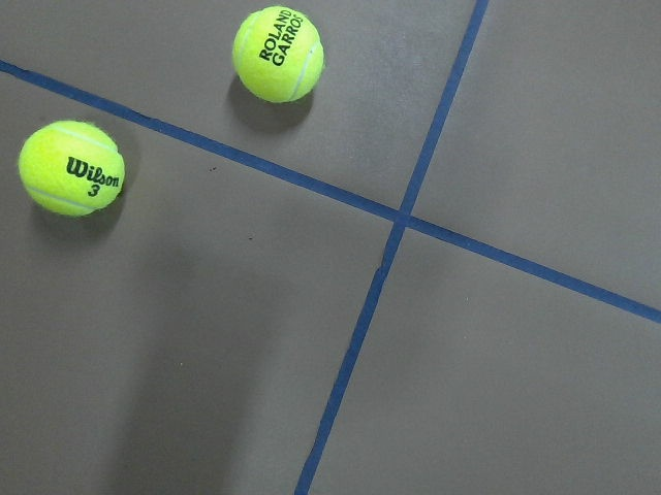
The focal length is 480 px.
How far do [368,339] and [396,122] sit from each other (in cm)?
18.1

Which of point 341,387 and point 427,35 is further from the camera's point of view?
point 427,35

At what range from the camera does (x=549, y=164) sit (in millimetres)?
401

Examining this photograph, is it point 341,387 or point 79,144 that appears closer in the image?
point 79,144

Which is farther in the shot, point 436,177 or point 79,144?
point 436,177

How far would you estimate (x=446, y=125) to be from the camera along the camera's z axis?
1.313 feet

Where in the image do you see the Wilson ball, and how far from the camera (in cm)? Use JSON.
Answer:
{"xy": [69, 166], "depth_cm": 32.2}

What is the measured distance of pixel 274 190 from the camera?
1.277 ft

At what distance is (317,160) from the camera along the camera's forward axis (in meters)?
0.393

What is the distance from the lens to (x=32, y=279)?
37.5 centimetres

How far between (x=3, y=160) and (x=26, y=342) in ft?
0.484

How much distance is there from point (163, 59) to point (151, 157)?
0.083 meters

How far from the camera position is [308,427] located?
1.228 ft

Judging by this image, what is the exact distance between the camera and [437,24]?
0.408 meters

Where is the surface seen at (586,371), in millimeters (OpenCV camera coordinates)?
(206, 102, 387)

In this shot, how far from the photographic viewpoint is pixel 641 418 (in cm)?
38.6

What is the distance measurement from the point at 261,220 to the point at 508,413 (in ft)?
0.825

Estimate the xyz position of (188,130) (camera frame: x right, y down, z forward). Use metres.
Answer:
(-0.117, -0.095, 0.391)
